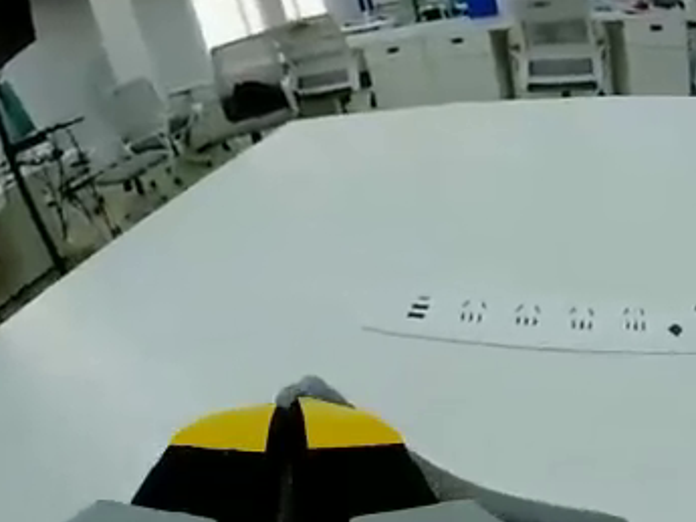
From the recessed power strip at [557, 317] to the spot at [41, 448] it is 40.4 centimeters.
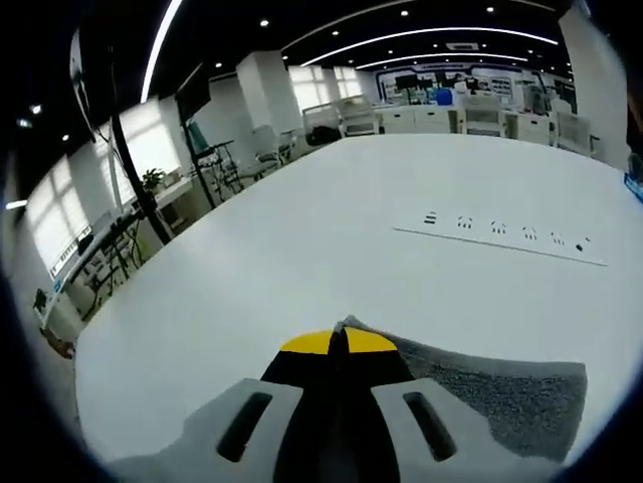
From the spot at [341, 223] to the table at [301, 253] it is 6.6 centimeters.
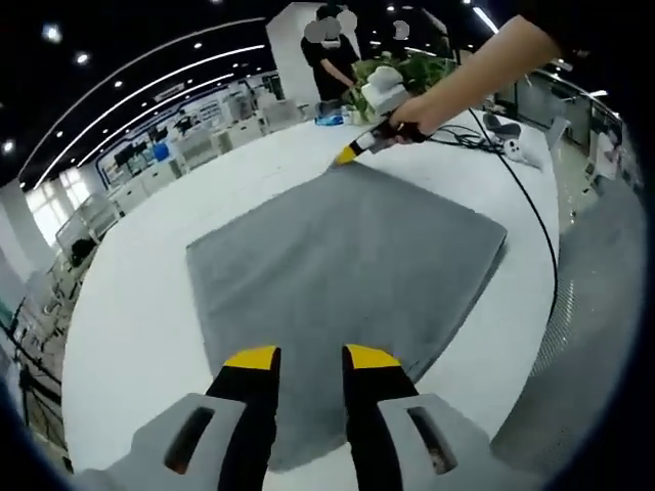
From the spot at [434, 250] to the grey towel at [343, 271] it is 11.0 centimeters.
